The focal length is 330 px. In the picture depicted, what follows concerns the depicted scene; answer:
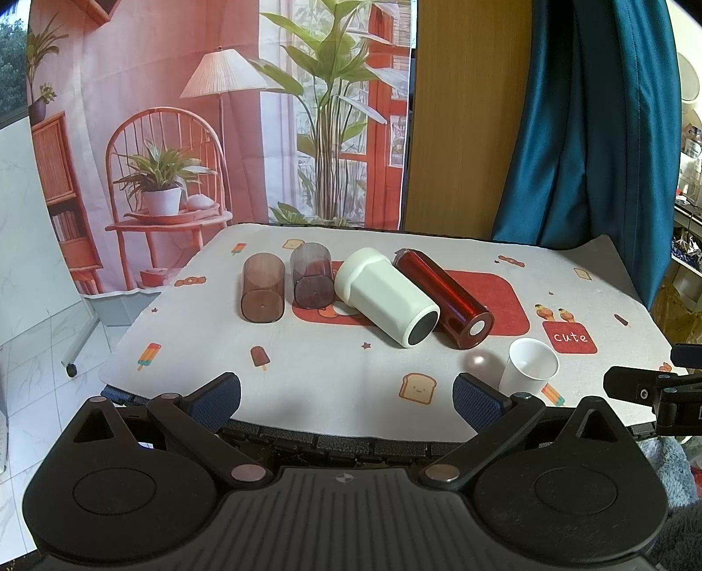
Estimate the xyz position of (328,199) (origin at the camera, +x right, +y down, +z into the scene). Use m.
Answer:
(-0.062, -0.243, 0.915)

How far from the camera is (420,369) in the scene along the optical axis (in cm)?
40.3

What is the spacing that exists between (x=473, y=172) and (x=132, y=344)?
0.789 metres

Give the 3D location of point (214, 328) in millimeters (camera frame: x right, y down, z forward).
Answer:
(-200, 62, 450)

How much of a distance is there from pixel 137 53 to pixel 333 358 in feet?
3.063

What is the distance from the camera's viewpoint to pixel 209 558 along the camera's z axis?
3.2 cm

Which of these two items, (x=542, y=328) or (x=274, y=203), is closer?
(x=542, y=328)

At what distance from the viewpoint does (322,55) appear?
0.685 m

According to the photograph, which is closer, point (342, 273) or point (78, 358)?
point (342, 273)

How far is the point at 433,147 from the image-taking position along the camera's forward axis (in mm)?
779

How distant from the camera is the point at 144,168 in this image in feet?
2.580

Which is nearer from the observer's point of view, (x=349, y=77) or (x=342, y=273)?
(x=342, y=273)

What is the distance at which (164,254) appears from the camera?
955 mm

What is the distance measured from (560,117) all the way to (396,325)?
0.560m

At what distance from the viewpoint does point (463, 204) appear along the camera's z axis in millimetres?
791

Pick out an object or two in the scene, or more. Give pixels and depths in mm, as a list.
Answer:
- smoky grey cup [312,277]: 473 mm
- cream cup [386,299]: 418 mm
- red metallic cup [443,303]: 446 mm
- brown translucent cup [263,291]: 440 mm

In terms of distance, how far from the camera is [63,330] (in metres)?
1.064

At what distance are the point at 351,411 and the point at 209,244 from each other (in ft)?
1.668
